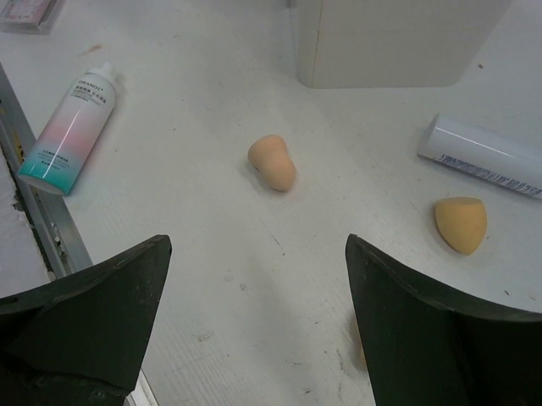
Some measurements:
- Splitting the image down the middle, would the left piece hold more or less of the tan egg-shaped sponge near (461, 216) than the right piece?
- Less
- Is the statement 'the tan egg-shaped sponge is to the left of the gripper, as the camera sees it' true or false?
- False
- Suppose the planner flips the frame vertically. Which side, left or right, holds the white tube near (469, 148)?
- Right
